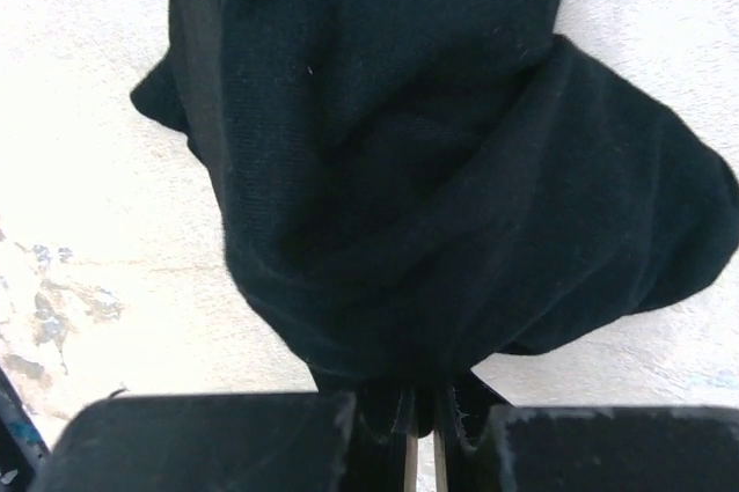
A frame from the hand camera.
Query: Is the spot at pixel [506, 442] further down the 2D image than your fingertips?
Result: Yes
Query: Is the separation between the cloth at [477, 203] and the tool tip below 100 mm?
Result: Yes
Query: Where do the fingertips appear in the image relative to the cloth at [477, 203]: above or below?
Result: Below
